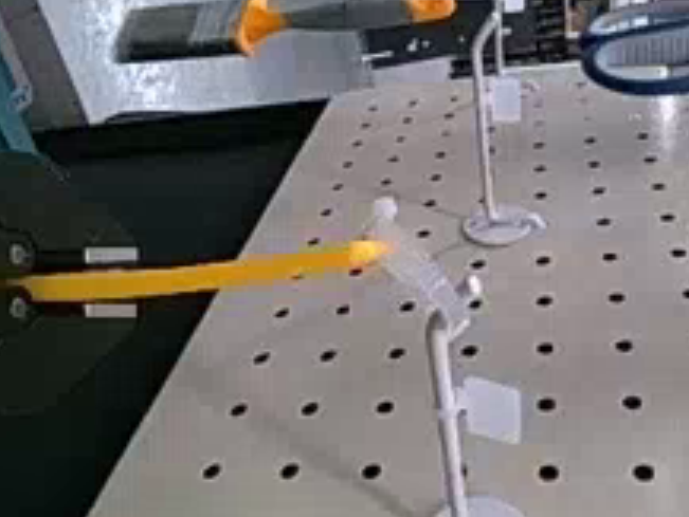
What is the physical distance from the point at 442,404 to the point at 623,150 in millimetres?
269

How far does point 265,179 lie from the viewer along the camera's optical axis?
0.478 meters

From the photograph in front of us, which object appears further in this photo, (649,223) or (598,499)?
(649,223)

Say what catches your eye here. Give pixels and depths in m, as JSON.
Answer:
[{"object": "white hook", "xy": [449, 423], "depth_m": 0.157}]

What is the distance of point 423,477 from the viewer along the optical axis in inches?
8.62

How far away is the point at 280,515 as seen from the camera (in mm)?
220

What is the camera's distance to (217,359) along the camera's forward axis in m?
0.295

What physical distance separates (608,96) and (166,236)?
0.290 m

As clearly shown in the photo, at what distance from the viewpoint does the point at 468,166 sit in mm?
391

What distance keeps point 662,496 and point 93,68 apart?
2.227 m

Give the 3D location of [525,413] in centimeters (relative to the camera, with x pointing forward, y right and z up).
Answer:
(23.1, 6.3, -5.4)

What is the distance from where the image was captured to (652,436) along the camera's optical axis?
210mm

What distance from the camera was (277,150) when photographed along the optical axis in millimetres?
519

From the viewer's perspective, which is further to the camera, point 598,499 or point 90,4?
point 90,4

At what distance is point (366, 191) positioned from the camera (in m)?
0.390

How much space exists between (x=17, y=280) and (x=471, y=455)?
0.508ft

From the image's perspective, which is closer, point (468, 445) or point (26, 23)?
point (468, 445)

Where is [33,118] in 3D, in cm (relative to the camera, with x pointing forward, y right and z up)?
(62.4, -26.5, 12.0)
